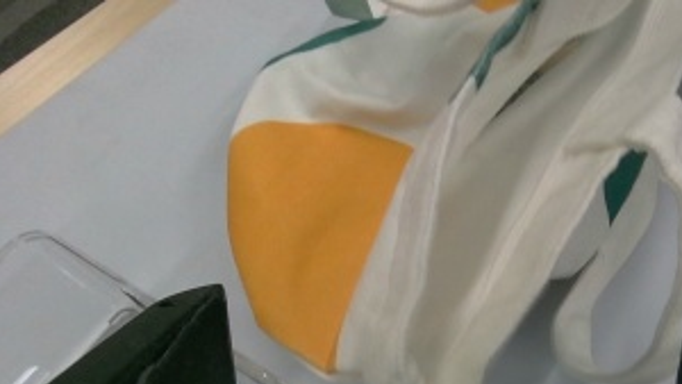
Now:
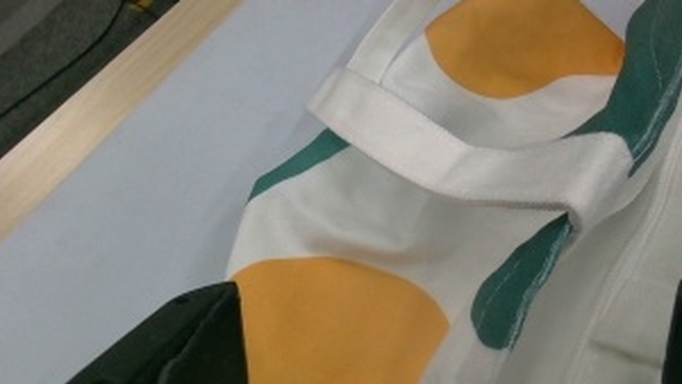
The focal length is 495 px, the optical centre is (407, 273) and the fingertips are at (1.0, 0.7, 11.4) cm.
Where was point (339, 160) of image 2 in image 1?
[349, 44]
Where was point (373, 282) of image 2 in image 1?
[370, 145]
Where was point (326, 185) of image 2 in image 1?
[334, 63]
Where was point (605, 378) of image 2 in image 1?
[574, 169]
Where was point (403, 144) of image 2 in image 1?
out of view
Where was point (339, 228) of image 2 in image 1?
[342, 92]
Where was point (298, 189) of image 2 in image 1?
[308, 63]
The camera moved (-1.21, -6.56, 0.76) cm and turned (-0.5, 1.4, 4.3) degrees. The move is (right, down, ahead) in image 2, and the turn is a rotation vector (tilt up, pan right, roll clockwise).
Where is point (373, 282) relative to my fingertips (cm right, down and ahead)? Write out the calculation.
Match in image 1: (370, 145)
Lens distortion: small
Without the rotation = (370, 145) rotated by (0.5, -1.4, -4.3) degrees = (348, 144)
Shift in y = 144 − 282 = -138 px
Pixels from centre = 144 − 273 = -129 px
Depth = (focal length × move down − pixels from centre × move ahead) ÷ shift = (495 × (-6.56) − (-129) × 0.76) ÷ (-138) = (-3247.2 − (-98.04)) ÷ (-138) = -3149.16 ÷ (-138) = 22.8 cm
Right of the camera = (x − centre x) × depth ÷ focal length = (373 − 407) × 22.8 ÷ 495 = -1.6 cm
Down from the camera = (y − centre y) × depth ÷ focal length = (282 − 273) × 22.8 ÷ 495 = 0.4 cm
From the fingertips = (right, down, depth) − fingertips = (-1.6, 0.4, 22.8) − (1.0, 0.7, 11.4) = (-2.6, -0.3, 11.4) cm
Between the fingers? no
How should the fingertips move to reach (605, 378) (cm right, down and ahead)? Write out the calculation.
Match in image 1: (574, 169)
Lens distortion: small
Without the rotation = (574, 169) rotated by (0.5, -1.4, -4.3) degrees = (553, 154)
Shift in y = 154 − 378 = -224 px
Pixels from centre = 154 − 273 = -119 px
Depth = (focal length × move down − pixels from centre × move ahead) ÷ shift = (495 × (-6.56) − (-119) × 0.76) ÷ (-224) = (-3247.2 − (-90.44)) ÷ (-224) = -3156.76 ÷ (-224) = 14.1 cm
Right of the camera = (x − centre x) × depth ÷ focal length = (605 − 407) × 14.1 ÷ 495 = 5.6 cm
Down from the camera = (y − centre y) × depth ÷ focal length = (378 − 273) × 14.1 ÷ 495 = 3.0 cm
From the fingertips = (right, down, depth) − fingertips = (5.6, 3.0, 14.1) − (1.0, 0.7, 11.4) = (4.6, 2.3, 2.7) cm
Between the fingers? no
